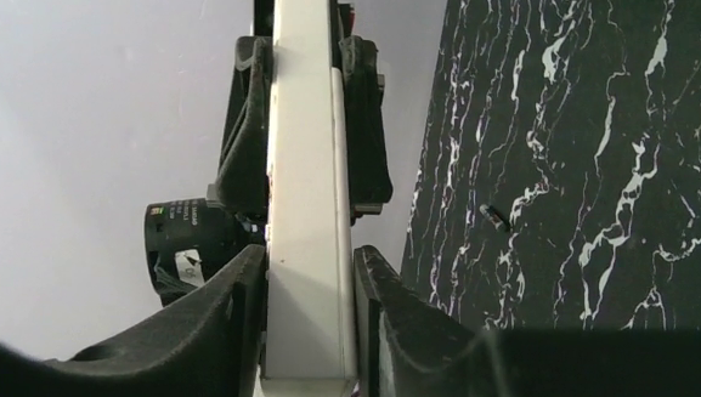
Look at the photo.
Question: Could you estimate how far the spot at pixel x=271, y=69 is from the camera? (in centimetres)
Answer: 16.9

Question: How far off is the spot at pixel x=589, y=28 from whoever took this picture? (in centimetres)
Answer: 46.7

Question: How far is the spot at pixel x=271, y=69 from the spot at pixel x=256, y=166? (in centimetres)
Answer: 4.6

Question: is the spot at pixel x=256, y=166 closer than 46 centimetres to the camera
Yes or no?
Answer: yes

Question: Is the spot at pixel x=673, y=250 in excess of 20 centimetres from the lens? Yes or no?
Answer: yes

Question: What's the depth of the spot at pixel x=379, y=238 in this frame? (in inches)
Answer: 30.9

